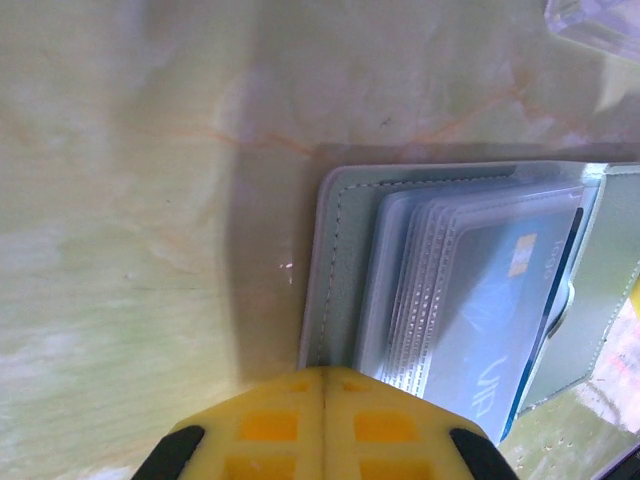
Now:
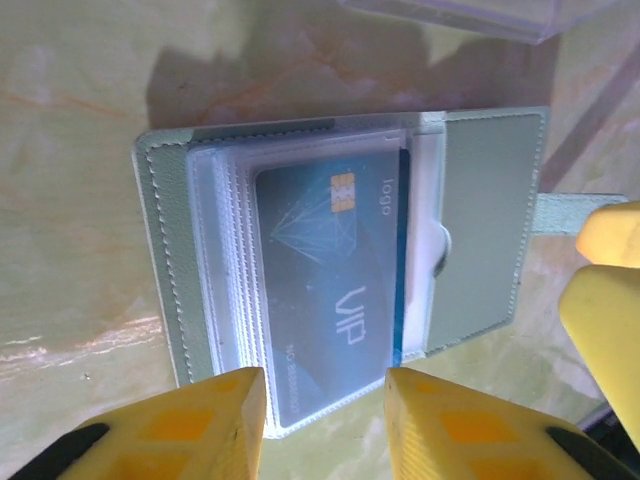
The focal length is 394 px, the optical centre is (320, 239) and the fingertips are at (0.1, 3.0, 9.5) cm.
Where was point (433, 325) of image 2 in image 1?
[533, 385]
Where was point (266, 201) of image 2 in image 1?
[460, 265]
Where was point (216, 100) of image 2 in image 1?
[413, 138]
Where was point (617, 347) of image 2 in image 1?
out of view
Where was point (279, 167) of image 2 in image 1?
[482, 226]
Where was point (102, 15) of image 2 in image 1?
[327, 32]
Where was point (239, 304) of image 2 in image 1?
[395, 379]
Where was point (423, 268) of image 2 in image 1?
[546, 330]
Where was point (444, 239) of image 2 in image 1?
[566, 297]
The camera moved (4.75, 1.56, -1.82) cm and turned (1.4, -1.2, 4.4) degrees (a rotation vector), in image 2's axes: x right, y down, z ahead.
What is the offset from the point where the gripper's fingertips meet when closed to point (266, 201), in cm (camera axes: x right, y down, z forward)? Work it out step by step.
In image 1: (460, 265)
Lens distortion: small
Corrected for the turn = (460, 265) rotated by (-1.4, 1.2, -4.4) degrees = (472, 264)
Parallax in x = 472 - 266 = 206 px
Pixels from centre = 472 - 320 = 152 px
Depth = (focal length * move right - pixels from centre * move ahead) / parallax = (394 * 4.75 - 152 * (-1.82)) / 206 = (1871.5 - (-276.64)) / 206 = 2148.14 / 206 = 10.4 cm
Right of the camera = (x - centre x) * depth / focal length = (266 - 320) * 10.4 / 394 = -1.4 cm
Down from the camera = (y - centre y) * depth / focal length = (201 - 239) * 10.4 / 394 = -1.0 cm
Offset = (right, down, depth) - fingertips = (-1.4, -1.0, 10.4) - (0.1, 3.0, 9.5) = (-1.5, -4.0, 0.9) cm
Between the fingers? no
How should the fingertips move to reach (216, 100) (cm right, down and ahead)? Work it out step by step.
In image 1: (413, 138)
Lens distortion: small
Corrected for the turn = (413, 138) rotated by (-1.4, 1.2, -4.4) degrees = (413, 141)
Parallax in x = 413 - 216 = 197 px
Pixels from centre = 413 - 320 = 93 px
Depth = (focal length * move right - pixels from centre * move ahead) / parallax = (394 * 4.75 - 93 * (-1.82)) / 197 = (1871.5 - (-169.26)) / 197 = 2040.76 / 197 = 10.4 cm
Right of the camera = (x - centre x) * depth / focal length = (216 - 320) * 10.4 / 394 = -2.7 cm
Down from the camera = (y - centre y) * depth / focal length = (100 - 239) * 10.4 / 394 = -3.7 cm
Offset = (right, down, depth) - fingertips = (-2.7, -3.7, 10.4) - (0.1, 3.0, 9.5) = (-2.8, -6.7, 0.9) cm
Between the fingers? no
